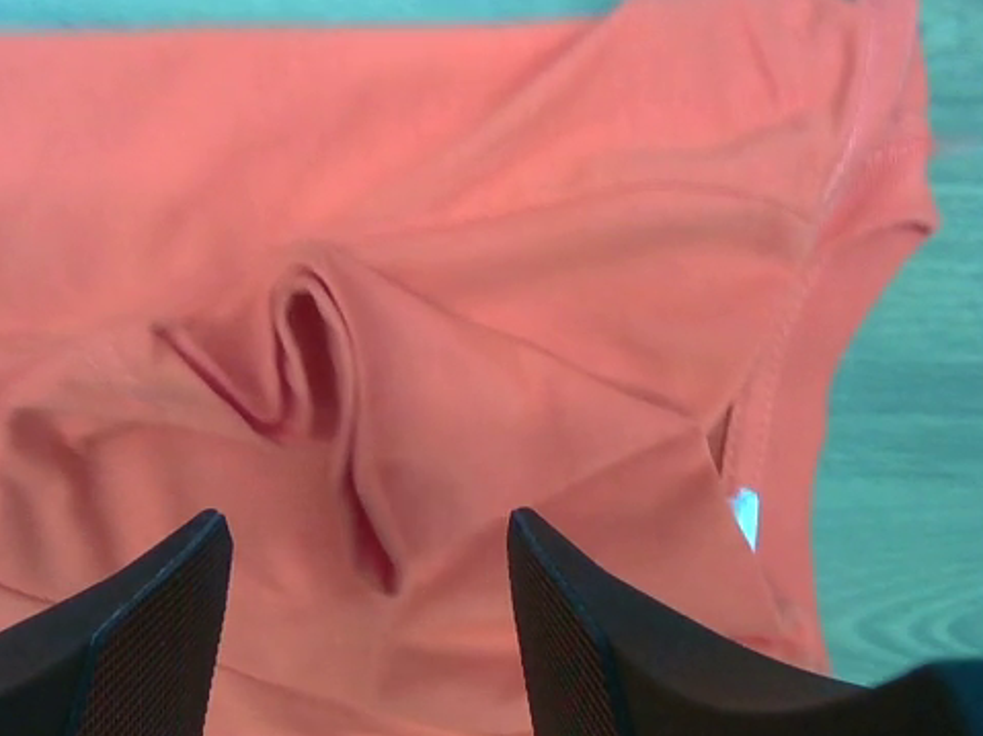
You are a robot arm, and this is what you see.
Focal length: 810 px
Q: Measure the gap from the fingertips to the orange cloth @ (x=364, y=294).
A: 6.8 cm
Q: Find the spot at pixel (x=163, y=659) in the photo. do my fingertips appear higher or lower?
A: higher
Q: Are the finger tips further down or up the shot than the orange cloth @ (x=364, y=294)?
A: down
